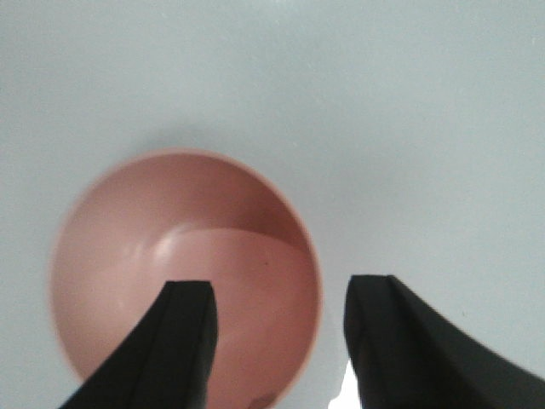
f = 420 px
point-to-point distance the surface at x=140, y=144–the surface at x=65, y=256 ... 9.1 cm
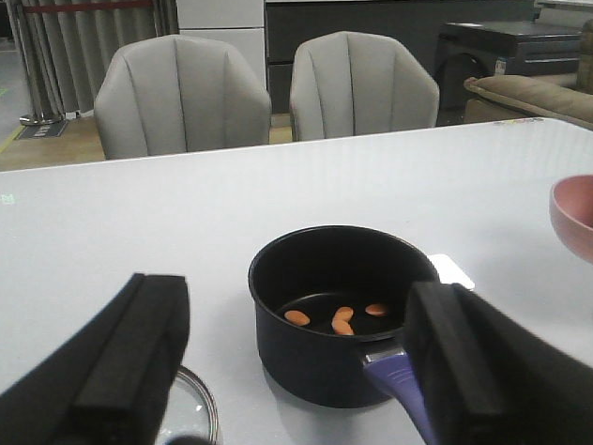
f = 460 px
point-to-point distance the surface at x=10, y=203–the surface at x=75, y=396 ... 80.4 cm
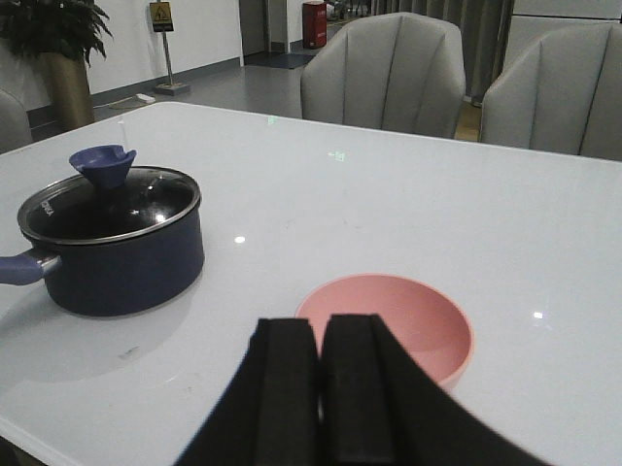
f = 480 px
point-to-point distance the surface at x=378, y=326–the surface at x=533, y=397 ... 33.6 cm
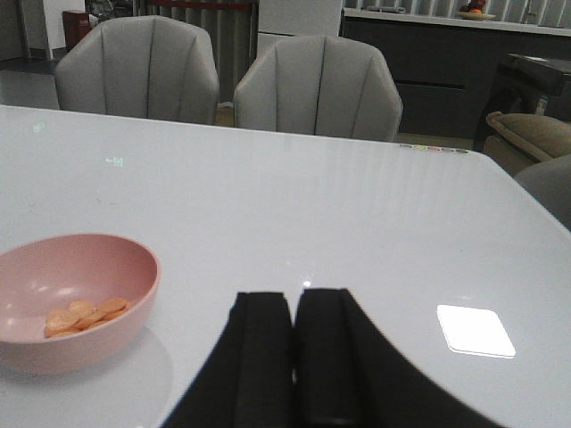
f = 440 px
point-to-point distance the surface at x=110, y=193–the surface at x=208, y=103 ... 73.6 cm
